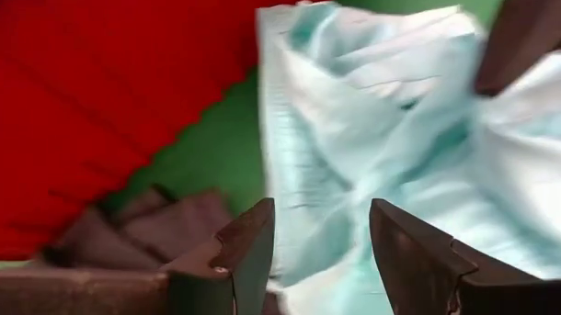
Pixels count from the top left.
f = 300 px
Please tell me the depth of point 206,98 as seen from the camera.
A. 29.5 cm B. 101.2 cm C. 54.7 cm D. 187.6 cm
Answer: A.
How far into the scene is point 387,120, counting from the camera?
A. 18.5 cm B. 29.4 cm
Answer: A.
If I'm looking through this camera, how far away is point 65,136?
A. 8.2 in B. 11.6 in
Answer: A.
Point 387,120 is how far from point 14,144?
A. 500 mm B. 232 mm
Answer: B.
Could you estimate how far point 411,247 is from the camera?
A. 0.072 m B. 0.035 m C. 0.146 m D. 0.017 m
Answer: A.
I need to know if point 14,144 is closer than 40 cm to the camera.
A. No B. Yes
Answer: B.
